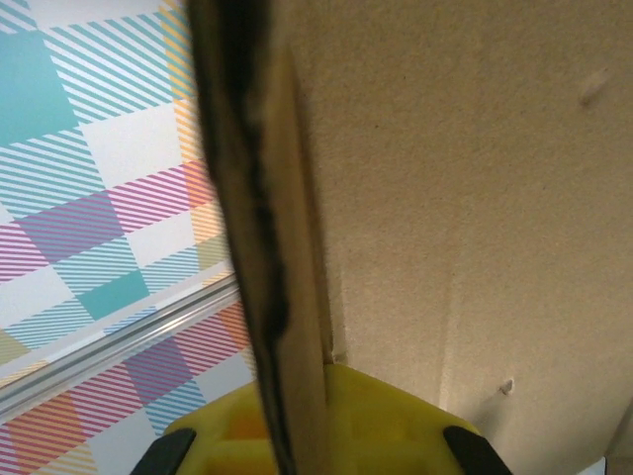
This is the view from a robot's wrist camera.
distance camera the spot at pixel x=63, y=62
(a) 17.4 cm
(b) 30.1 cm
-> b
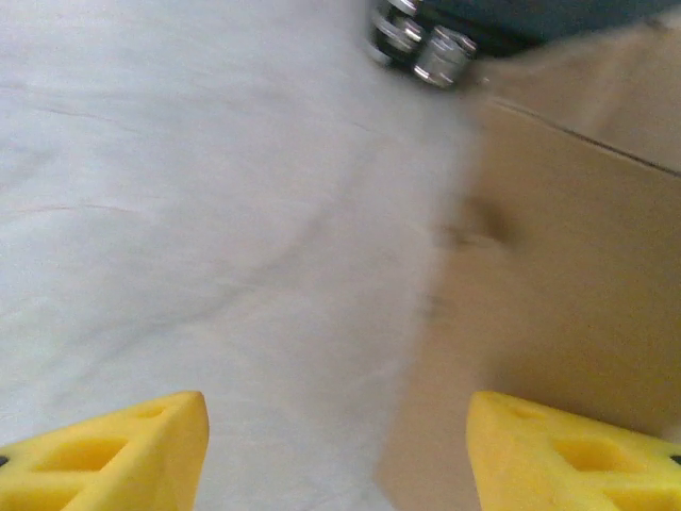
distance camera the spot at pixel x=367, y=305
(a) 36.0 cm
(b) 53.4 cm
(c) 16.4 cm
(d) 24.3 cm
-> d
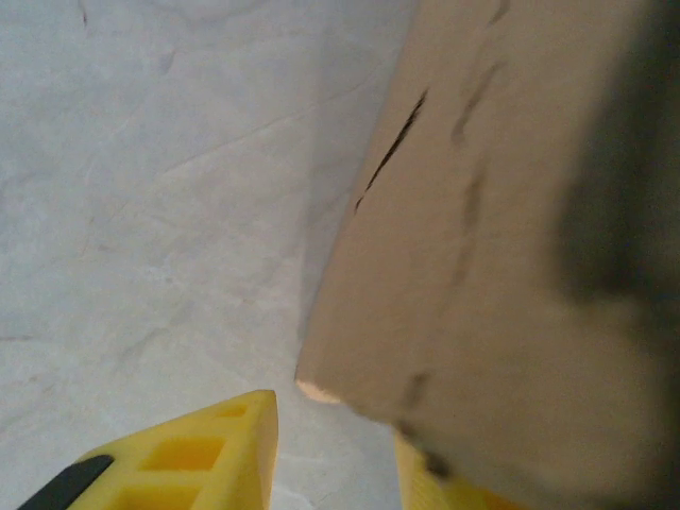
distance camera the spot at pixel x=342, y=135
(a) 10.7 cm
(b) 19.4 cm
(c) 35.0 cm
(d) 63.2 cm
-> b
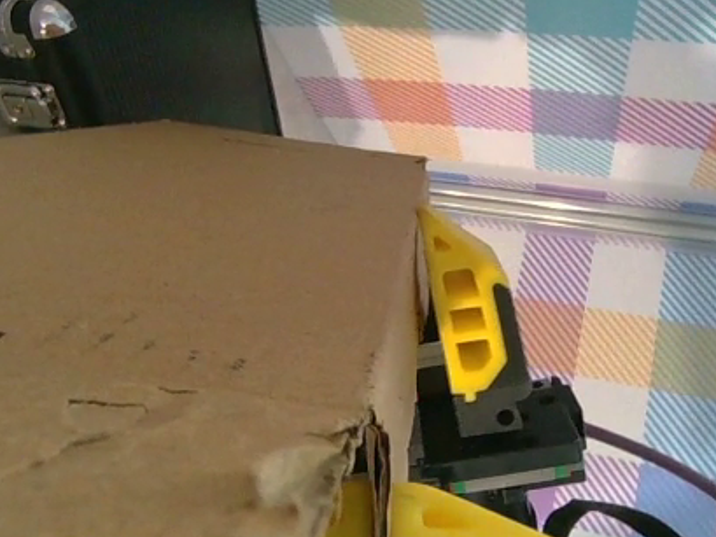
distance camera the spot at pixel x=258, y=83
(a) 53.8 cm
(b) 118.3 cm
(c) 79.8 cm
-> a
